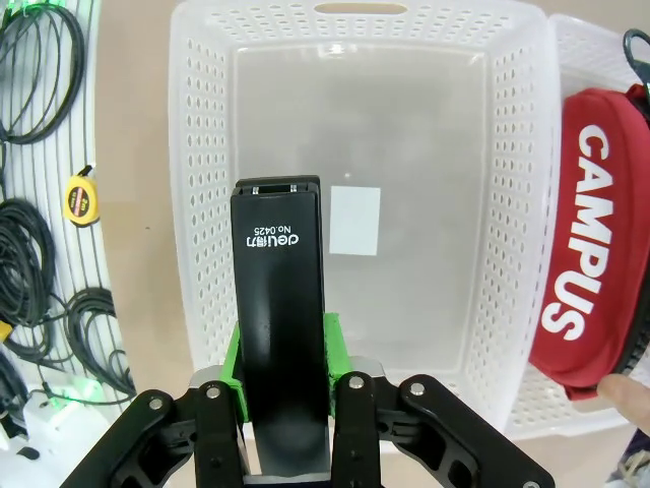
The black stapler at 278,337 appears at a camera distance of 4.4 in.
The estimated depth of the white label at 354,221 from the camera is 10.3 in.
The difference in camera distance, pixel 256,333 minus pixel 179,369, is -8.2 in.
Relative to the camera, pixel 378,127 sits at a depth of 9.5 in.
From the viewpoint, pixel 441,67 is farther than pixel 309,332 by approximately 4.5 in.
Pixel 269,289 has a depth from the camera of 4.3 in.
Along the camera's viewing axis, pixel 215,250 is 9.5 in out.
